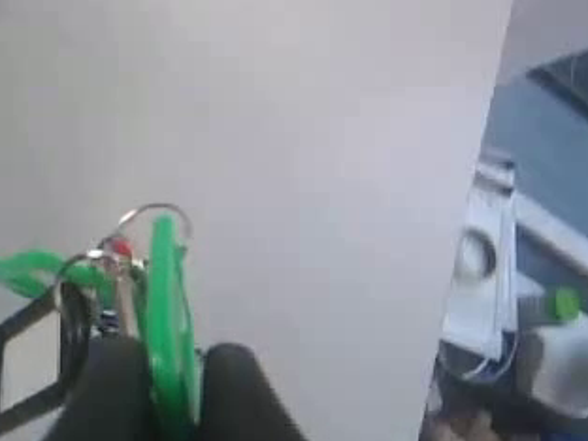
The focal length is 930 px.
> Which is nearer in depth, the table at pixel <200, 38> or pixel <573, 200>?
the table at pixel <200, 38>
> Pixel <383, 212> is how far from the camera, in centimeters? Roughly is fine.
58 cm
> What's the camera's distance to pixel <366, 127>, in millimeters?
584 mm
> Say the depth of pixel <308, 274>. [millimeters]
529 mm
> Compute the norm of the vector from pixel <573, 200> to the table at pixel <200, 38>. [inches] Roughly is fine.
64 in
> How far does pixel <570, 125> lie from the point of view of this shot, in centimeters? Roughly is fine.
208 cm
